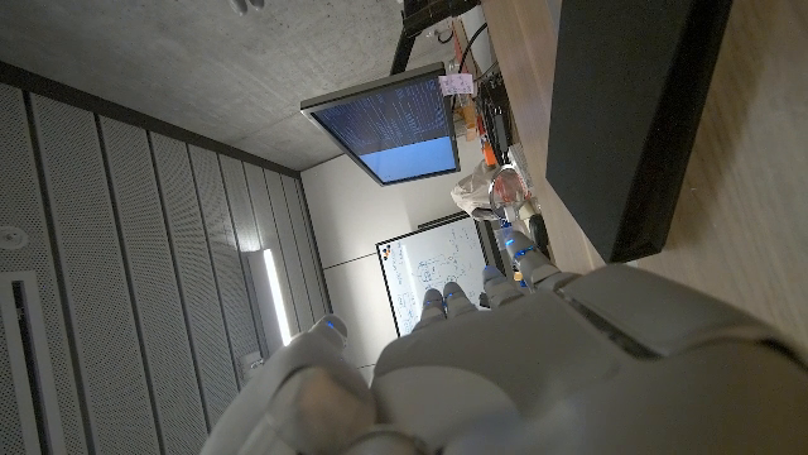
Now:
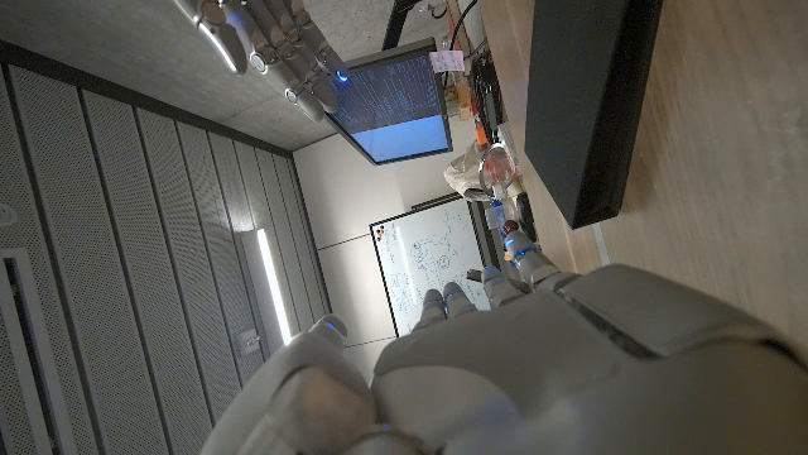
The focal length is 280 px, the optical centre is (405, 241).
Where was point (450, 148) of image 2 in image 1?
[457, 168]
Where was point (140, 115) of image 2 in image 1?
[154, 139]
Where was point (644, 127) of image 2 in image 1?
[699, 158]
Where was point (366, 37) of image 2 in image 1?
[374, 61]
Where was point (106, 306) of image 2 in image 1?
[110, 329]
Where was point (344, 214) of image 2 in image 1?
[350, 233]
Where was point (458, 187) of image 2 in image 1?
[466, 206]
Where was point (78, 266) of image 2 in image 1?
[85, 288]
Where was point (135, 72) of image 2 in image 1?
[150, 98]
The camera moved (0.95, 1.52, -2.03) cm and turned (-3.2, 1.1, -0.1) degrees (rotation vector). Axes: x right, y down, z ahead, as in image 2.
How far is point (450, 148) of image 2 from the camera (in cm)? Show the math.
Same point in image 1: (457, 168)
Lens distortion: small
With the camera's turn undone = (457, 168) rotated by (3.2, -1.1, 0.1) degrees = (452, 151)
Disparity in y = 151 − 148 = 3 px, too small to triangulate
Depth by eye ≈ 122.7 cm
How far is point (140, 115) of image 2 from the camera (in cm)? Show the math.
Same point in image 1: (154, 139)
Lens distortion: small, but non-square pixels can throw off triangulation
Depth by eye ≈ 139.4 cm
